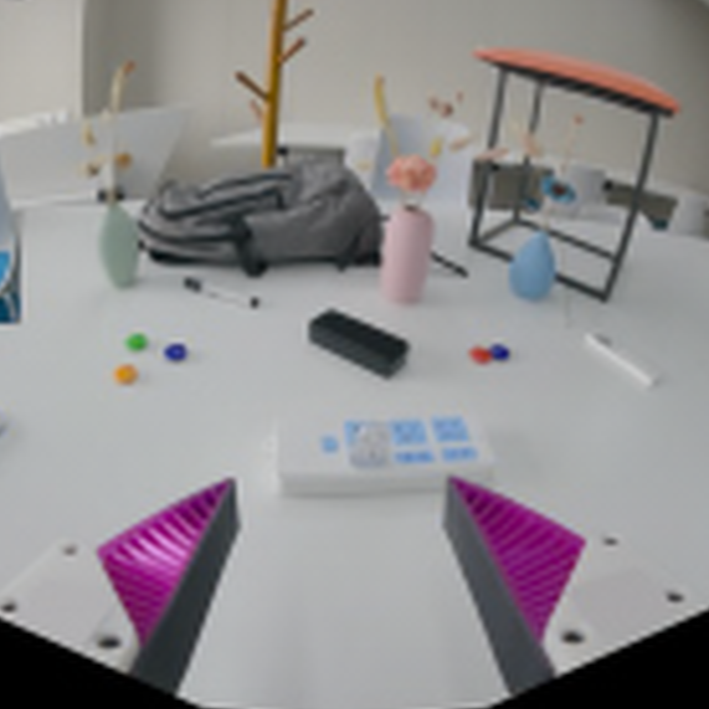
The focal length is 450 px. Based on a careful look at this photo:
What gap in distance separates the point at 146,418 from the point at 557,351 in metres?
0.594

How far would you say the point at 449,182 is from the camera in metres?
1.722

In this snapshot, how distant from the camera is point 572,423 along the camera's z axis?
1.712ft

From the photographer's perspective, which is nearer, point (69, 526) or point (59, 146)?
point (69, 526)

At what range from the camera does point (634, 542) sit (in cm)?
36.5

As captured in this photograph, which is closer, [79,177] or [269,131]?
[269,131]

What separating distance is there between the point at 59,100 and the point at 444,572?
2.872 metres

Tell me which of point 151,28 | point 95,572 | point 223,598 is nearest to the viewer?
point 95,572

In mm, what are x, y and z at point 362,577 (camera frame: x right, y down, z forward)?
(7, 187, 341)

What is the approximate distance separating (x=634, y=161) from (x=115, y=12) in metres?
4.001

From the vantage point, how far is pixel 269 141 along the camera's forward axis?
4.035ft

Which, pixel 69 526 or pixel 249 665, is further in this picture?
pixel 69 526

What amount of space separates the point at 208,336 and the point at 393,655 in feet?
1.574

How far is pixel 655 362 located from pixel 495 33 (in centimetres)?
269.3

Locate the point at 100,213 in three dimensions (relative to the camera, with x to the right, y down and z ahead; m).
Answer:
(-0.685, -0.368, 1.027)

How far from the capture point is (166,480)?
0.401 metres

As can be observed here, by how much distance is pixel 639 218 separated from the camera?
1.416m

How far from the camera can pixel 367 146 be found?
1.943 meters

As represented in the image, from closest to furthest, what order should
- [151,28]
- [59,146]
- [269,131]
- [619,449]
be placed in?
[619,449] → [269,131] → [59,146] → [151,28]

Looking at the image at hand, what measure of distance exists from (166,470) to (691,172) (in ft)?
14.563

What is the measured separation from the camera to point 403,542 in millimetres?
376

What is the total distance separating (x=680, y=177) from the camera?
2.952 meters

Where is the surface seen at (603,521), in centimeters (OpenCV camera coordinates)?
(25.8, 17.9, 39.2)
